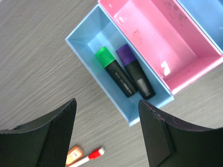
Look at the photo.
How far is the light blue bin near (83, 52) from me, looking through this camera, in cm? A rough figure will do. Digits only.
23
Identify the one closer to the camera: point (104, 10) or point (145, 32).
point (104, 10)
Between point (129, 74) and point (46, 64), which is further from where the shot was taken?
point (46, 64)
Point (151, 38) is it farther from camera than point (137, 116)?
Yes.
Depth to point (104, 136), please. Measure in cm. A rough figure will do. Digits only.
30
